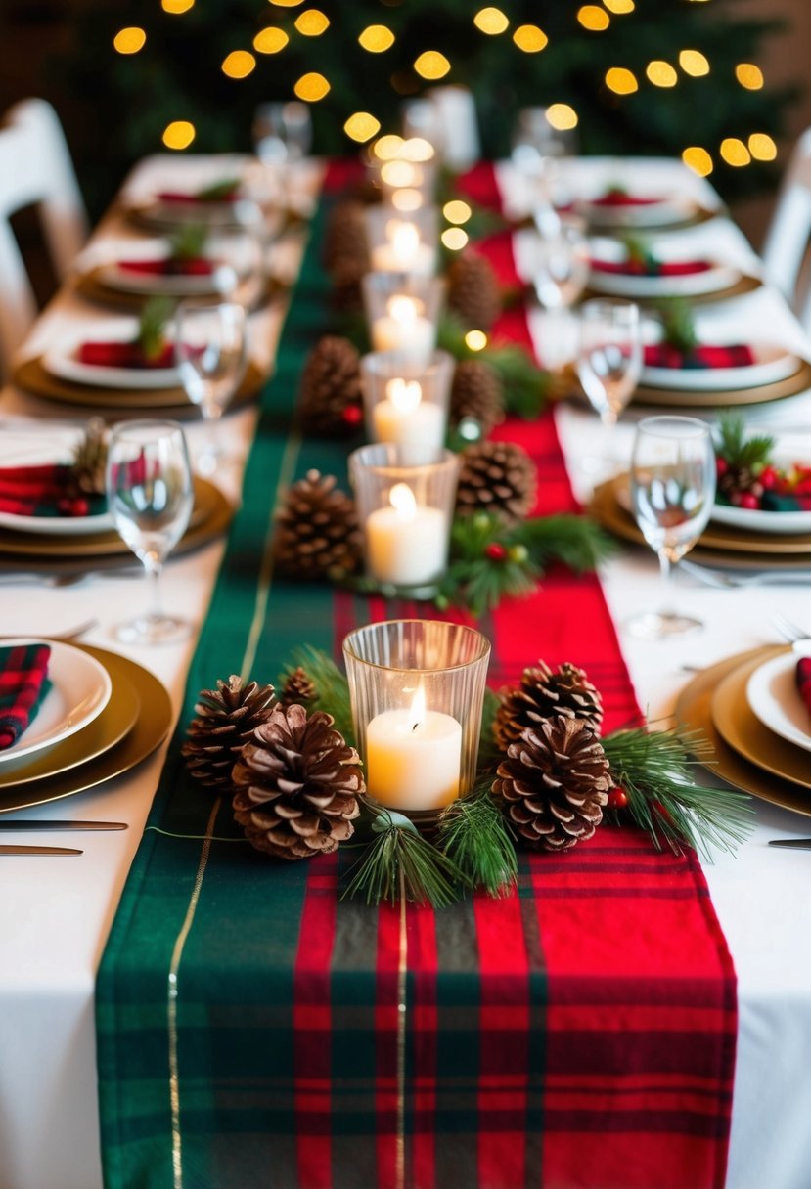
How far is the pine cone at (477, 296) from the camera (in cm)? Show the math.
Opposite edges: (474, 251), (471, 329)
True span ≈ 10.7 cm
Apparent span = sqrt((474 - 471)^2 + (329 - 251)^2) = 78 px
Focal length ≈ 1400 px
Distance from the camera = focal length * true span / apparent span = 1400 * 10.7 / 78 = 192.1 cm
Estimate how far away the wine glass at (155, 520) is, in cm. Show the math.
Opposite edges: (149, 421), (149, 645)
True span ≈ 17.6 cm
Apparent span = 645 - 421 = 224 px
Distance from the camera = focal length * true span / apparent span = 1400 * 17.6 / 224 = 110.0 cm
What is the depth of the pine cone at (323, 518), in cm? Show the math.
Opposite edges: (314, 469), (314, 579)
True span ≈ 9.9 cm
Apparent span = 579 - 469 = 110 px
Distance from the camera = focal length * true span / apparent span = 1400 * 9.9 / 110 = 126.0 cm
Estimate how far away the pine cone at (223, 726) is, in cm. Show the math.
Opposite edges: (254, 681), (199, 783)
True span ≈ 7.3 cm
Apparent span = sqrt((254 - 199)^2 + (783 - 681)^2) = 116 px
Distance from the camera = focal length * true span / apparent span = 1400 * 7.3 / 116 = 88.1 cm
